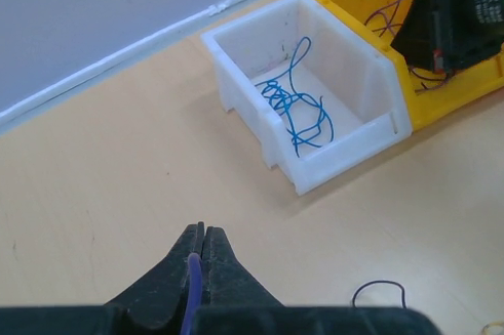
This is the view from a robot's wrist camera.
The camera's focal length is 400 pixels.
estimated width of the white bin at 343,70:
5 in
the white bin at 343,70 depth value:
15 in
